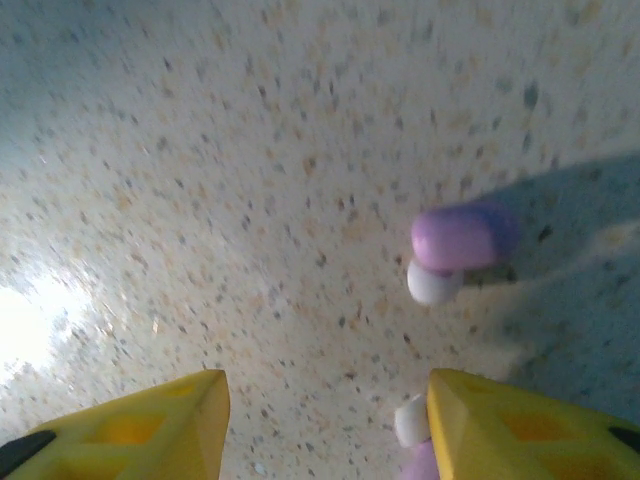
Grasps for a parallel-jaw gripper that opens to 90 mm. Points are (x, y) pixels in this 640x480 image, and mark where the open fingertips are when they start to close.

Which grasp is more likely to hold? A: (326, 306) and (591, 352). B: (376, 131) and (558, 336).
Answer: B

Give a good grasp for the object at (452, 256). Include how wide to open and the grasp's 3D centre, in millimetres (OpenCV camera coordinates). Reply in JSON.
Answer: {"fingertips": [[389, 177], [514, 309]], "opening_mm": 41, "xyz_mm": [30, 0, 89]}

